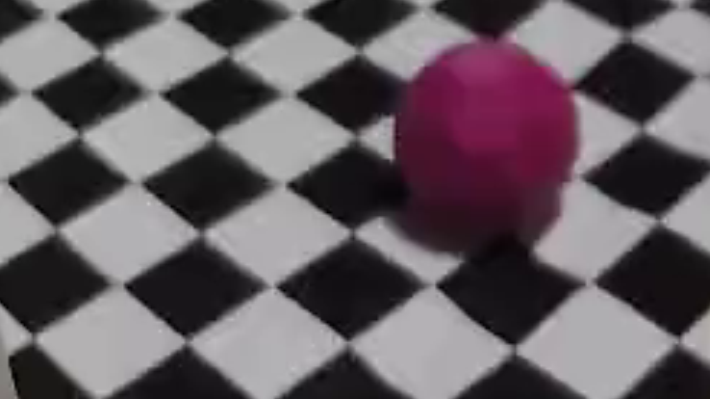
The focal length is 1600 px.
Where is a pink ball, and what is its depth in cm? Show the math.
Position in the image: (486, 125)
Edges: (486, 41), (486, 229)
Size in pixels = 229 - 41 = 188 px
Physical size ≈ 3.3 cm
Depth = focal length * physical size / size in pixels = 1600 * 3.3 / 188 = 28.1 cm
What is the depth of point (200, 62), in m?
0.33
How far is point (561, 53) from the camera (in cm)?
33.4
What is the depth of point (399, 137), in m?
0.28
